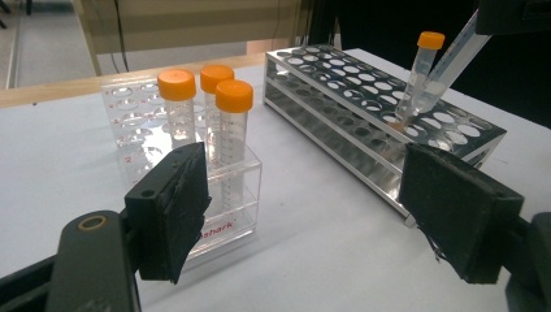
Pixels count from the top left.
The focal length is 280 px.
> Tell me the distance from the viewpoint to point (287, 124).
Estimated at 36 cm.
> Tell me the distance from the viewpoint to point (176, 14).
Estimated at 141 cm.
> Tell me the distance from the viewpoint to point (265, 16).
Estimated at 164 cm.
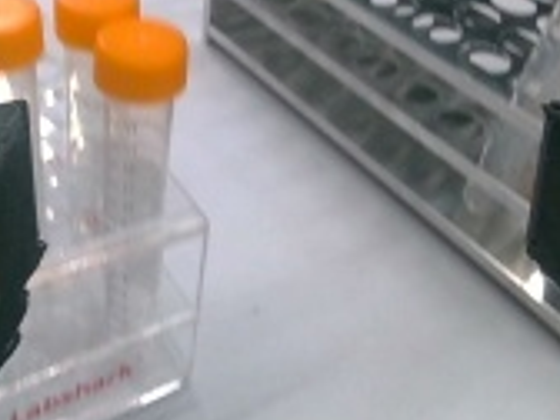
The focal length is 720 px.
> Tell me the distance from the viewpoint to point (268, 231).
Estimated at 29 cm.
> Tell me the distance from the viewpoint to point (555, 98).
Estimated at 25 cm.
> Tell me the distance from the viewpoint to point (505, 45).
Estimated at 27 cm.
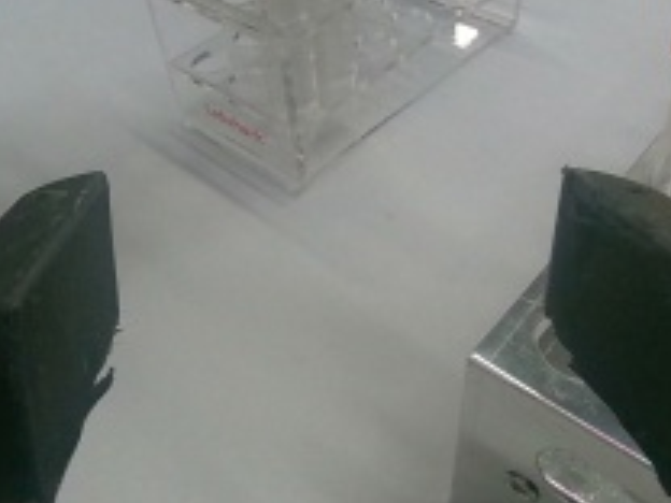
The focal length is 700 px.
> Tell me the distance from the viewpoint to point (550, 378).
Estimated at 14 cm.
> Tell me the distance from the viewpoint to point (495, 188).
Estimated at 28 cm.
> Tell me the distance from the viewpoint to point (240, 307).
Estimated at 25 cm.
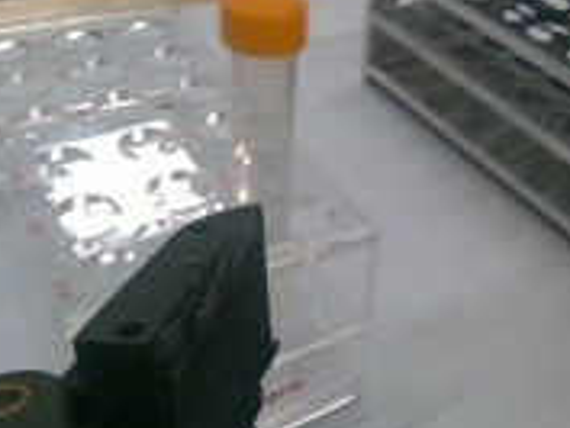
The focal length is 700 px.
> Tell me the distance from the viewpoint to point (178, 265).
Estimated at 8 cm.
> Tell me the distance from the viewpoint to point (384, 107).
Estimated at 37 cm.
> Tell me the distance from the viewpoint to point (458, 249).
Estimated at 28 cm.
